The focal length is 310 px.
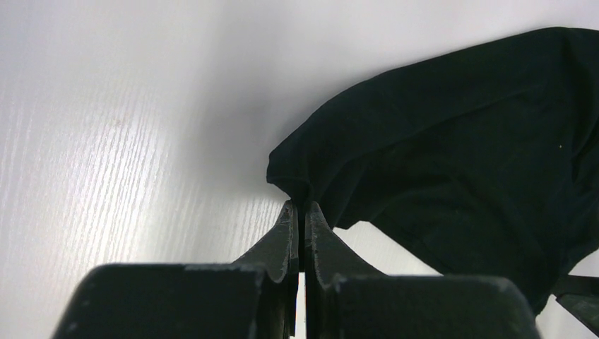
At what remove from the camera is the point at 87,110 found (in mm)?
192

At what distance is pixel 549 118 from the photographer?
0.364 m

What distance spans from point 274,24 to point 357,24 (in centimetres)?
7.4

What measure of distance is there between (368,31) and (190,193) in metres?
0.199

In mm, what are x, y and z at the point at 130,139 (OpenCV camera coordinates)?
(-117, -22, 203)

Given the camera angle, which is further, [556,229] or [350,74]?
[556,229]

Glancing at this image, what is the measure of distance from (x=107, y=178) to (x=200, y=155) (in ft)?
0.203

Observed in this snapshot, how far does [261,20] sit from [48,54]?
0.447ft

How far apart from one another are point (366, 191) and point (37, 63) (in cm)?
25.2

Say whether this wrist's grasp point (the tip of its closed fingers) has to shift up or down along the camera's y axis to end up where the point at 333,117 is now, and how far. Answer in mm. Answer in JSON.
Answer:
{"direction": "up", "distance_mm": 62}

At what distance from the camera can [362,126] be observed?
25.9cm

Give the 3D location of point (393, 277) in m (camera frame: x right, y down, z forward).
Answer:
(0.010, 0.012, 0.034)

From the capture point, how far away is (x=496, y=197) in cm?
34.1

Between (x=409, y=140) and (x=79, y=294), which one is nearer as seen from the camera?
(x=79, y=294)

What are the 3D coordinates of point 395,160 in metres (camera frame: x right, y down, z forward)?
(0.085, -0.011, 0.289)

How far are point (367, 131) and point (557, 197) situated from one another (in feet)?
0.995

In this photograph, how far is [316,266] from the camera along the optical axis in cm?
7.5

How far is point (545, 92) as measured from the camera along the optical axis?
35.3 centimetres

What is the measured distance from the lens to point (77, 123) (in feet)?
0.626

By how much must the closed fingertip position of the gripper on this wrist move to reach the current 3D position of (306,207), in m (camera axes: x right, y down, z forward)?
(0.002, -0.002, -0.017)

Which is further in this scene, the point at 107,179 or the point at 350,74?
the point at 350,74

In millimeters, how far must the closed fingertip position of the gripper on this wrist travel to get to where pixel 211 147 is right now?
107

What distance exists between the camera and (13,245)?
186 mm

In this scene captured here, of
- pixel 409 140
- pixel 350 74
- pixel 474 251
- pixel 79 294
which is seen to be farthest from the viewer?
pixel 474 251

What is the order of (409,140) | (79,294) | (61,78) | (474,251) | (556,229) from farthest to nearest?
(556,229)
(474,251)
(409,140)
(61,78)
(79,294)

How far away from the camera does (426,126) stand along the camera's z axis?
11.39 inches

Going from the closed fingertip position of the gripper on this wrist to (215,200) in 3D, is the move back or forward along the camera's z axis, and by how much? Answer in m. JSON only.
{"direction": "forward", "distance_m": 0.082}
